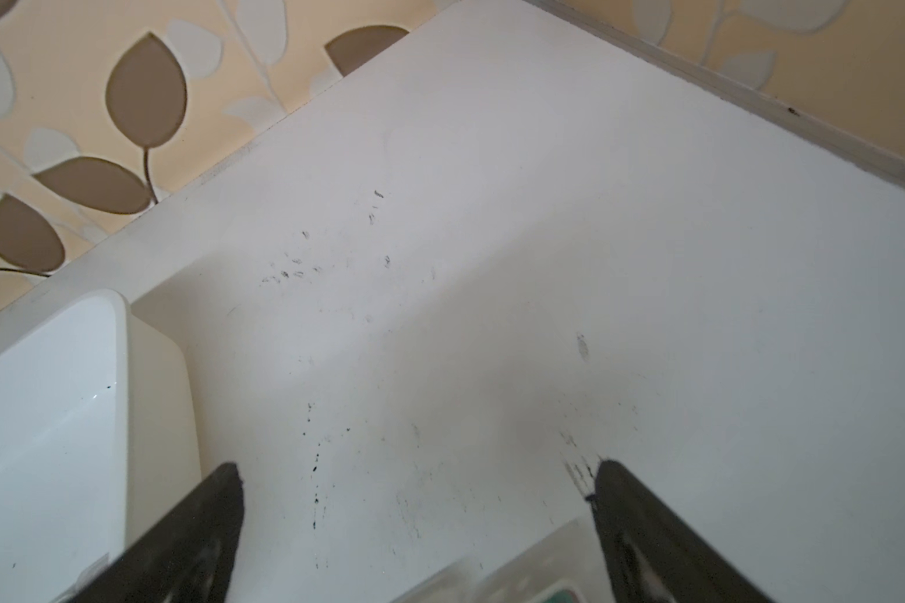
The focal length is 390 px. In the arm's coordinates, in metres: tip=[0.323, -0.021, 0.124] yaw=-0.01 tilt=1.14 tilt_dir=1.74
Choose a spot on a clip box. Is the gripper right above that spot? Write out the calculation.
Clip box: pixel (512, 582)
Where the gripper would land: (505, 532)
Offset right in the picture ≈ 0.000 m
Offset up in the picture ≈ -0.017 m
Picture right, in the arm's axes = (cos(yaw), sin(yaw)) = (cos(-0.01), sin(-0.01)) = (1.000, -0.010)
Picture up, in the arm's axes = (-sin(yaw), cos(yaw)) = (0.010, 1.000)
Move = offset right × picture right + offset up × picture up = 0.000 × (1.000, -0.010) + (-0.017) × (0.010, 1.000) = (0.000, -0.017) m
Goal = tip + move = (0.323, -0.021) + (0.000, -0.017) = (0.323, -0.038) m
Length of the move = √(0.000² + (-0.017)²) = 0.017 m
Lined up (within 0.02 m)? 0.017 < 0.02, so yes
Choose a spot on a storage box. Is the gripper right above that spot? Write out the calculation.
Storage box: pixel (28, 408)
Where the gripper would land: (505, 532)
Offset right in the picture ≈ -0.326 m
Offset up in the picture ≈ 0.073 m
Picture right, in the arm's axes = (cos(yaw), sin(yaw)) = (cos(-0.01), sin(-0.01)) = (1.000, -0.010)
Picture up, in the arm's axes = (-sin(yaw), cos(yaw)) = (0.010, 1.000)
Move = offset right × picture right + offset up × picture up = -0.326 × (1.000, -0.010) + 0.073 × (0.010, 1.000) = (-0.325, 0.076) m
Goal = tip + move = (0.323, -0.021) + (-0.325, 0.076) = (-0.002, 0.055) m
Length of the move = √((-0.325)² + 0.076²) = 0.334 m
Lined up (within 0.02 m)? 0.334 ≥ 0.02, so no
